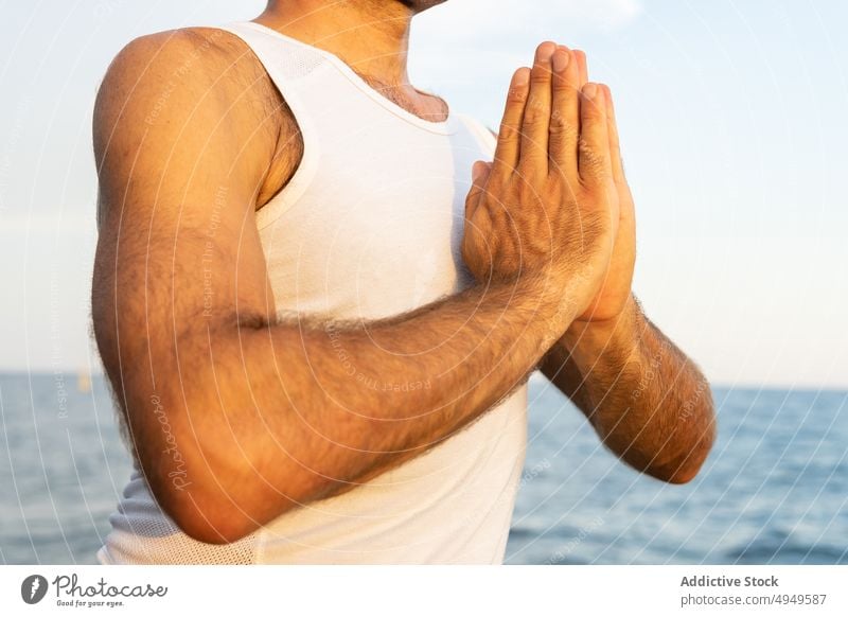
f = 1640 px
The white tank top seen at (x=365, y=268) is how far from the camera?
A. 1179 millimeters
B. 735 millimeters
A

